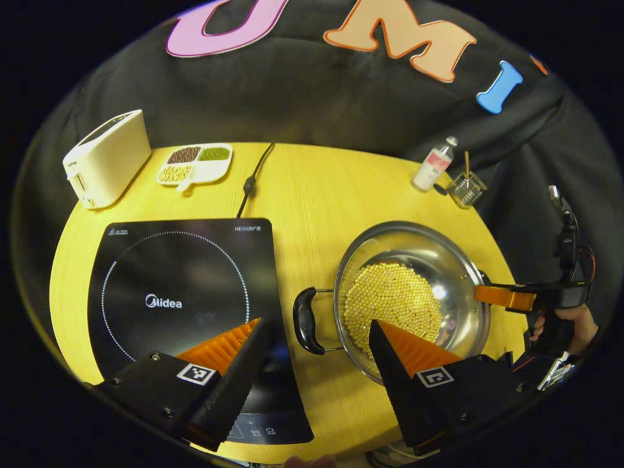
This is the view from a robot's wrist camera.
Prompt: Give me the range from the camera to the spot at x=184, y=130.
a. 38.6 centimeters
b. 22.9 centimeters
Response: a

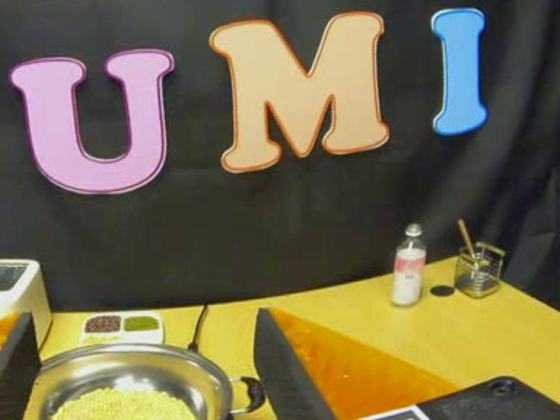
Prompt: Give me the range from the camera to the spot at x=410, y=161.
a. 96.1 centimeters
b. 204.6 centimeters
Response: a

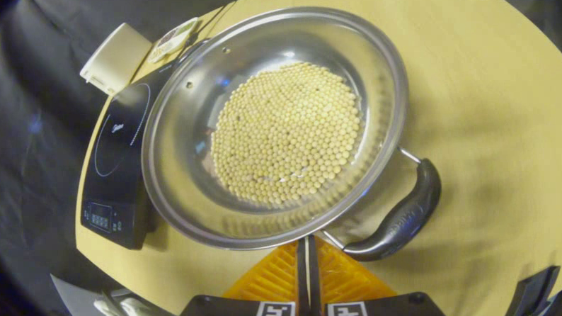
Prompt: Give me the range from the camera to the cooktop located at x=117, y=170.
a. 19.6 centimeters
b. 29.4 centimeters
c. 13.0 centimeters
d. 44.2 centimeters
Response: b

